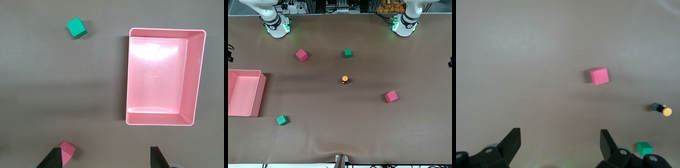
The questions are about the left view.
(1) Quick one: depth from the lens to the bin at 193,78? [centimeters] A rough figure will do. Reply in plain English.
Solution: The bin at 193,78 has a depth from the camera of 53 centimeters.
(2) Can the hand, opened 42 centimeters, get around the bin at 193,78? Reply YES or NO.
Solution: YES.
